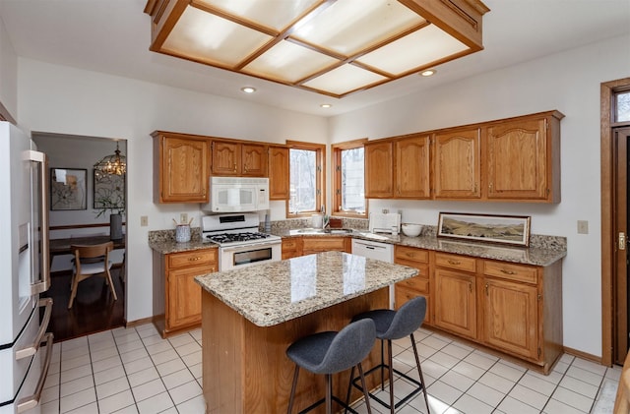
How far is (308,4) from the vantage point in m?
1.73

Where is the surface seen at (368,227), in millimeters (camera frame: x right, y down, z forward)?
(756, 291, 4543)

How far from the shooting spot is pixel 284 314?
57.4 inches

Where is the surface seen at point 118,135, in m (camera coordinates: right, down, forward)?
(-2.09, -0.76, 3.43)

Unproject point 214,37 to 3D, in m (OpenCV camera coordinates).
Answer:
(-0.65, -1.09, 2.07)

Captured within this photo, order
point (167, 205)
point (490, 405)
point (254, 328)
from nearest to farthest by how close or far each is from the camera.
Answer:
point (254, 328) → point (490, 405) → point (167, 205)

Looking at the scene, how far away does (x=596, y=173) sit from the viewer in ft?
8.91

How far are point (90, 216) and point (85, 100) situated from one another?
344 cm

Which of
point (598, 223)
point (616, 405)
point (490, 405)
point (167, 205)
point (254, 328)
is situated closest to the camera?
point (616, 405)

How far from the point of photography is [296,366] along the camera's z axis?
66.2 inches

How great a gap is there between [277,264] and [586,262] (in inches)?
104

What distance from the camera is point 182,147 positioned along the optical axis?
138 inches

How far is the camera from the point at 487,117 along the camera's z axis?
3.36 m

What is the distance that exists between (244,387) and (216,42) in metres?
2.10

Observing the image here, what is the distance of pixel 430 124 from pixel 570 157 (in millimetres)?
1446

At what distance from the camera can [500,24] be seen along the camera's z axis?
93.3 inches

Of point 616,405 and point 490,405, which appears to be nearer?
point 616,405

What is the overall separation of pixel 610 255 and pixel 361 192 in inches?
113

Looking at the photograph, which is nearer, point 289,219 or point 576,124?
point 576,124

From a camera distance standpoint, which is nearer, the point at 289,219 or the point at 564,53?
the point at 564,53

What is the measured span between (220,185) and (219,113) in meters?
1.02

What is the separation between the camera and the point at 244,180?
3.96 metres

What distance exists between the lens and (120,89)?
3428 millimetres
